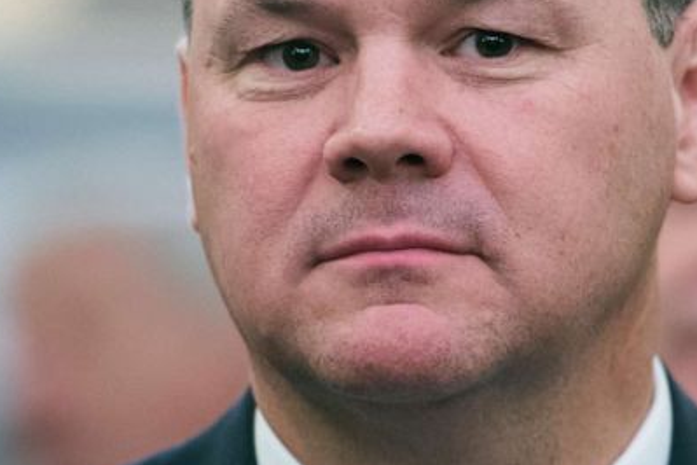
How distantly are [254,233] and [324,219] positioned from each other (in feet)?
0.38

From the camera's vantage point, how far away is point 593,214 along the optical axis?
571cm

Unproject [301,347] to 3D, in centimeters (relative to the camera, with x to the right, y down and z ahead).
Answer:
(-5, 11, 555)

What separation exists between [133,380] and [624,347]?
4283 millimetres

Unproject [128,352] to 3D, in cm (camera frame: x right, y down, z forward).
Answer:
(-40, 22, 1030)

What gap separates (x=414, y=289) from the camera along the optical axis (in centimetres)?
549

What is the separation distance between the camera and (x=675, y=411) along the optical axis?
6.28m

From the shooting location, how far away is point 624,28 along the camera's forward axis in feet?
19.2

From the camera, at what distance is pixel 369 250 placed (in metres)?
5.51

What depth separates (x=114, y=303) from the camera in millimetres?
10512

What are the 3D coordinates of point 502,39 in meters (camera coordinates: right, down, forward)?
(0.15, -0.19, 5.67)

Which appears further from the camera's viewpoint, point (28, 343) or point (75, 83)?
point (75, 83)

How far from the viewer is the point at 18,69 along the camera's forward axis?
18.3m

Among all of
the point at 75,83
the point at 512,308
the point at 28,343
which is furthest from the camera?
the point at 75,83

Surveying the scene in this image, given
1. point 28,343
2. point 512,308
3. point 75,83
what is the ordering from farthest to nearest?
point 75,83
point 28,343
point 512,308

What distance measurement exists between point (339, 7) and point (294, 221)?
8.6 inches

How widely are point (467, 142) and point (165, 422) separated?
4.62 meters

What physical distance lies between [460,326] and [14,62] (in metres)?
12.9

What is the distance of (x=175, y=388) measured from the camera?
33.6ft

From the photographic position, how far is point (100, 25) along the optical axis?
18.5 m

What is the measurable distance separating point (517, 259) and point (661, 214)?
442 mm

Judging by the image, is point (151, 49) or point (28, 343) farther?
point (151, 49)
